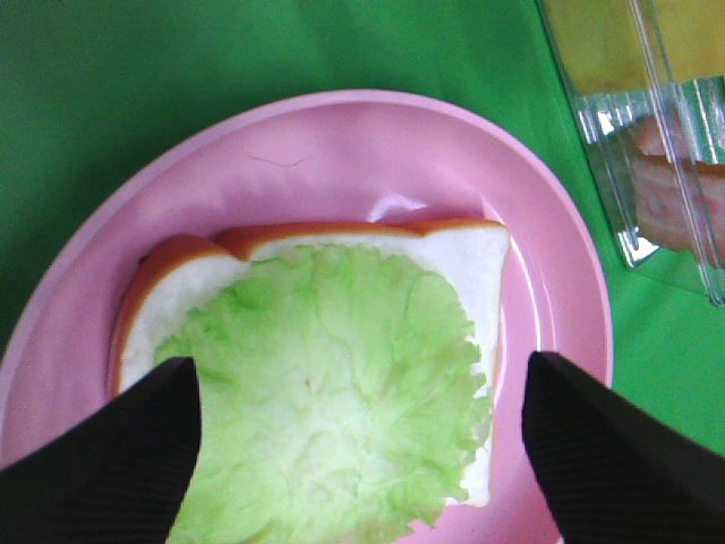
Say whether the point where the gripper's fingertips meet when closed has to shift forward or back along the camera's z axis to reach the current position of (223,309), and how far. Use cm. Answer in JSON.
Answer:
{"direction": "forward", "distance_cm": 3.6}

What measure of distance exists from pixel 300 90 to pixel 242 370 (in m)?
0.092

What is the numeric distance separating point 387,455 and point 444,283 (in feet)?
0.195

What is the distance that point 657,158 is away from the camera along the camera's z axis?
22.1cm

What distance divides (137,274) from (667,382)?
0.869ft

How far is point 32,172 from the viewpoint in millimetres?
155

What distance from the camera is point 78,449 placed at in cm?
8.1

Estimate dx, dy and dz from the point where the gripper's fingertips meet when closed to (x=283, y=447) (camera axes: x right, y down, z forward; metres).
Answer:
(-0.023, 0.028, 0.048)

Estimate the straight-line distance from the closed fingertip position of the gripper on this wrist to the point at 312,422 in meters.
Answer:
0.057

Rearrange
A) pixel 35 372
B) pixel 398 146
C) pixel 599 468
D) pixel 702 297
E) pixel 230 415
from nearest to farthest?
pixel 599 468, pixel 35 372, pixel 230 415, pixel 398 146, pixel 702 297

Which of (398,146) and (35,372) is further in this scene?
(398,146)

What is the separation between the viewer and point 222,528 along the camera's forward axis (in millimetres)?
164

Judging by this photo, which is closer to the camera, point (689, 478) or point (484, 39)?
point (689, 478)

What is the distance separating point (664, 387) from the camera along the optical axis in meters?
0.290

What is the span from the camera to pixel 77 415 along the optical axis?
6.09 inches

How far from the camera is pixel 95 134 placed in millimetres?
160

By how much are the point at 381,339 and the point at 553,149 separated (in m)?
0.121

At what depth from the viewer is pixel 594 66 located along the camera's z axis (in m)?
0.219

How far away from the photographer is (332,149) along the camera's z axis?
17.9cm

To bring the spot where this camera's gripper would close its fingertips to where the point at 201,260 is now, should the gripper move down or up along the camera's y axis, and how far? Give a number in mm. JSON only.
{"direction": "up", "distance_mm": 28}

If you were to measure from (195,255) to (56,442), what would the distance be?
7.7 centimetres

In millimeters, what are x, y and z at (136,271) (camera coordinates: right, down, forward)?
(-64, 7, 160)

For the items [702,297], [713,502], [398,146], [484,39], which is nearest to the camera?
[713,502]

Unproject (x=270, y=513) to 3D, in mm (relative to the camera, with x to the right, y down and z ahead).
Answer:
(-27, 81, 170)

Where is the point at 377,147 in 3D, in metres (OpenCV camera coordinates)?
(0.006, -0.033, 0.184)

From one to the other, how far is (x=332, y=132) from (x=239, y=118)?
3.7 centimetres

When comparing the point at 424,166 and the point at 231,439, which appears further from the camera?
the point at 424,166
